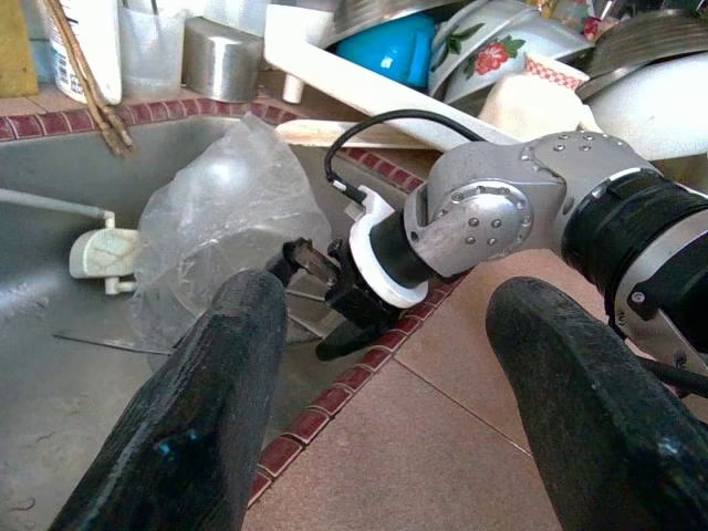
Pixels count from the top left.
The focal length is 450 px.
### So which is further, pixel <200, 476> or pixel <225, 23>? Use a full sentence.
Between pixel <200, 476> and pixel <225, 23>, the object deeper in the scene is pixel <225, 23>.

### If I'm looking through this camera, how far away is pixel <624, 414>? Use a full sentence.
Along the camera's viewing axis, pixel <624, 414> is 61 millimeters out.

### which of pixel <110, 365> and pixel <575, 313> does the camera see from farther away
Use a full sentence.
Between pixel <110, 365> and pixel <575, 313>, the greater distance from the camera belongs to pixel <110, 365>.

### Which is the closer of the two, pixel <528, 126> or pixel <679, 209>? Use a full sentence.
Out of pixel <528, 126> and pixel <679, 209>, closest to the camera is pixel <679, 209>.

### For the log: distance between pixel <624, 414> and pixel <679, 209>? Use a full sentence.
Between pixel <624, 414> and pixel <679, 209>, the distance is 155 millimeters.

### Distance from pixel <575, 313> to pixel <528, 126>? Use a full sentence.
Measured in 3D, the distance from pixel <528, 126> to pixel <575, 313> is 359 millimeters.

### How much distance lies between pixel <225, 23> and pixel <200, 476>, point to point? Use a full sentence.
Going straight from pixel <225, 23> to pixel <200, 476> covers 515 millimeters.

